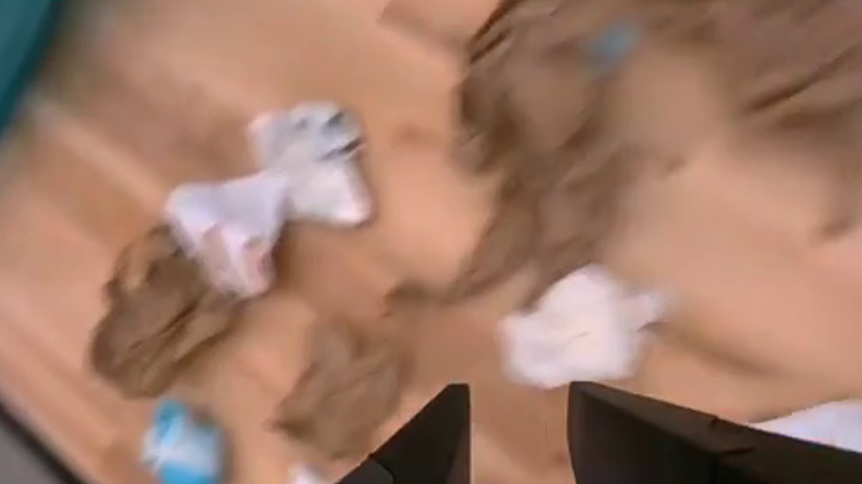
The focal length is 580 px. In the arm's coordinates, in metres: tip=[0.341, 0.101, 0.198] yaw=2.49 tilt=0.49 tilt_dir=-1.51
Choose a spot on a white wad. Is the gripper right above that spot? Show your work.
White wad: pixel (583, 324)
Spot straight below the gripper: (610, 344)
Gap right in the image ≈ -0.013 m
Gap up in the image ≈ 0.010 m
Image right, in the arm's axes = (cos(yaw), sin(yaw)) = (cos(2.49), sin(2.49)) = (-0.795, 0.606)
Image up, in the arm's axes = (-sin(yaw), cos(yaw)) = (-0.606, -0.795)
Move = gap right × image right + gap up × image up = -0.013 × (-0.795, 0.606) + 0.010 × (-0.606, -0.795) = (0.004, -0.016) m
Target = tip + move = (0.341, 0.101) + (0.004, -0.016) = (0.345, 0.085) m
Length of the move = √(0.004² + (-0.016)²) = 0.016 m
Lined up (within 0.02 m)? 0.016 < 0.02, so yes
